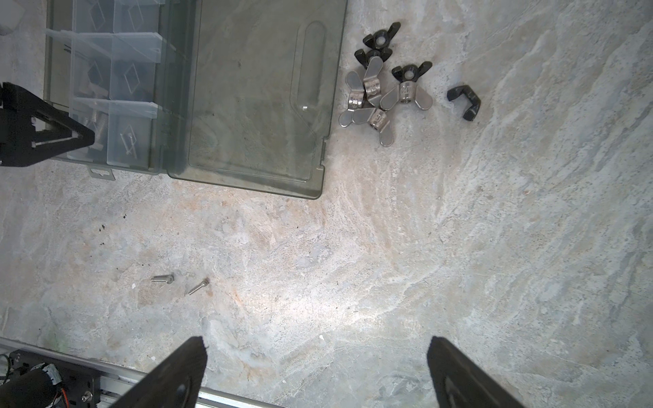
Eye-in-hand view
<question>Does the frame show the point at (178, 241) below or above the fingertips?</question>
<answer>In the frame, the point at (178, 241) is above the fingertips.</answer>
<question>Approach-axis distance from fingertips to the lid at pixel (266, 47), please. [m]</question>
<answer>Approximately 0.295 m.</answer>
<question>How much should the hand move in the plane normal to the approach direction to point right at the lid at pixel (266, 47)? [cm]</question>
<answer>Shift 6.0 cm left and 13.8 cm up.</answer>
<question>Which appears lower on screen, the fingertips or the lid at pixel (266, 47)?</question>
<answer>The fingertips are lower in the photo.</answer>
